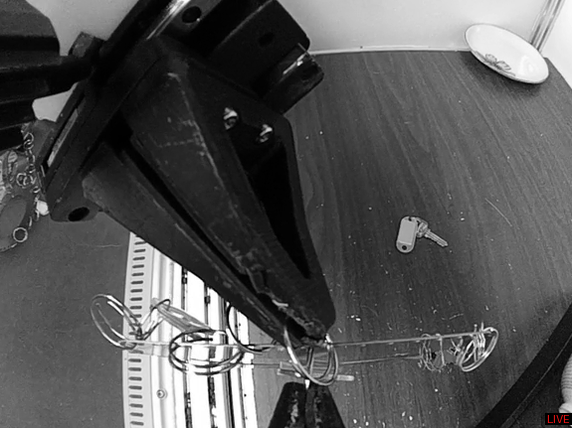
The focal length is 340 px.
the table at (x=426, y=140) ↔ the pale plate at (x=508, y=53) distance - 36.1 centimetres
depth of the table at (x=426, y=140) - 46.6 centimetres
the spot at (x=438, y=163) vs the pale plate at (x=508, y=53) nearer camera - The spot at (x=438, y=163)
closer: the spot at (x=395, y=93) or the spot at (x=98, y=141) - The spot at (x=98, y=141)
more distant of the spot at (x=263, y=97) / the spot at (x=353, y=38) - The spot at (x=353, y=38)
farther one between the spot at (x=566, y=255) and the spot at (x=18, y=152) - The spot at (x=18, y=152)
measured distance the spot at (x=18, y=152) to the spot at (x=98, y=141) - 69.3 centimetres
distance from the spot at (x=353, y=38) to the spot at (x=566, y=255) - 56.1 centimetres
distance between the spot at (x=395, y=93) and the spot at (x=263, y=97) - 47.2 centimetres
